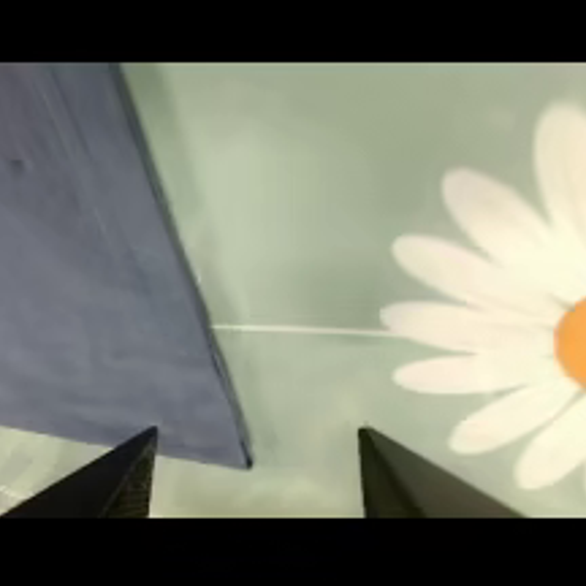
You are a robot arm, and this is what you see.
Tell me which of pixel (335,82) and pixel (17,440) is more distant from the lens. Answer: Pixel (17,440).
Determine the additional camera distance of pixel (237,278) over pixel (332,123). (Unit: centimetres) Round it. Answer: 4 cm.
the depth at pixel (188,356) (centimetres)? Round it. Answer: 21 cm.
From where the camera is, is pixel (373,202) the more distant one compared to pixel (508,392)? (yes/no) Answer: No.
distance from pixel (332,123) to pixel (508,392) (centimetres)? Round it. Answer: 9 cm.
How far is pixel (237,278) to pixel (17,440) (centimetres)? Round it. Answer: 17 cm.
